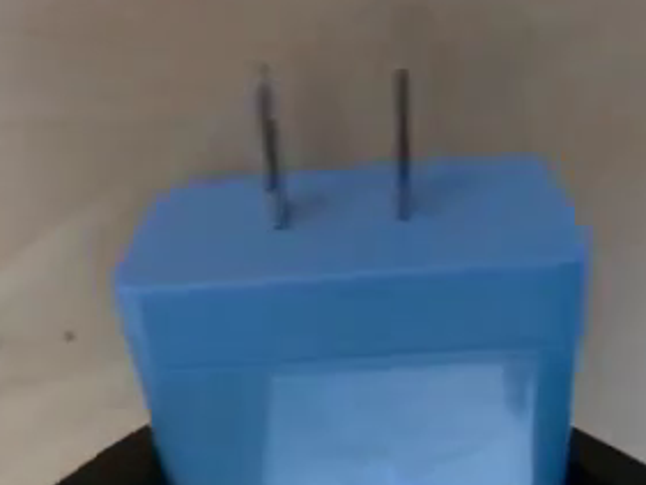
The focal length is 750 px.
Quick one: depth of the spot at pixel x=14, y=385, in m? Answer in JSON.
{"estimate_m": 0.111}
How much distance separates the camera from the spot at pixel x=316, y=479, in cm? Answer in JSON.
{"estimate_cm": 8.3}
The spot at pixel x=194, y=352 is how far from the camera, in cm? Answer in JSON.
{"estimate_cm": 7.6}
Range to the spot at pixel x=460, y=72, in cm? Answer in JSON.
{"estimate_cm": 8.9}
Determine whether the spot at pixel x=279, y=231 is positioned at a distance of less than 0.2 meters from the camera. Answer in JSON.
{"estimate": true}
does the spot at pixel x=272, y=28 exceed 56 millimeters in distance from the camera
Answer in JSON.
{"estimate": true}
